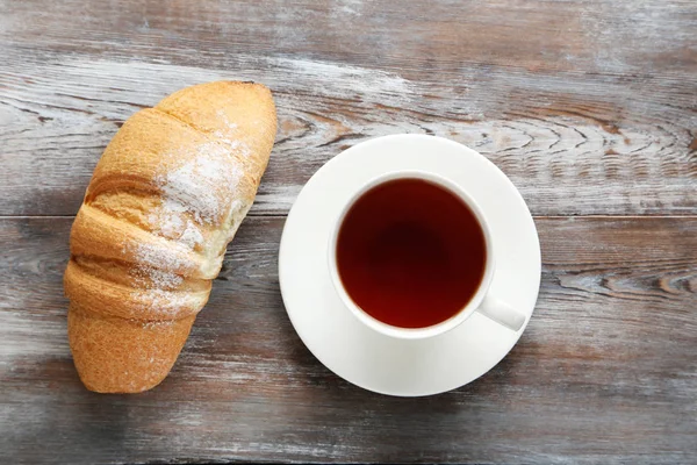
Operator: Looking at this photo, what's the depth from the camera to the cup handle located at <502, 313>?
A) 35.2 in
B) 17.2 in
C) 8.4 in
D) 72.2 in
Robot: B)
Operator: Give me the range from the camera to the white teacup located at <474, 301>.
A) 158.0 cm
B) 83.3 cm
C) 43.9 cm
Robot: C)
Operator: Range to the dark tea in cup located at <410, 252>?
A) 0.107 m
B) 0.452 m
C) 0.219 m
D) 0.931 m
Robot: B)
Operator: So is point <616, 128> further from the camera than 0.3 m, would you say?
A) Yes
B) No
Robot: A)
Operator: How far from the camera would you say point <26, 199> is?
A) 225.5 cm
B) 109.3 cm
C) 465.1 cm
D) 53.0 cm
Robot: D)
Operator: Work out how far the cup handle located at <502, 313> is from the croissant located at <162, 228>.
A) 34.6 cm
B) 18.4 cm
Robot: B)
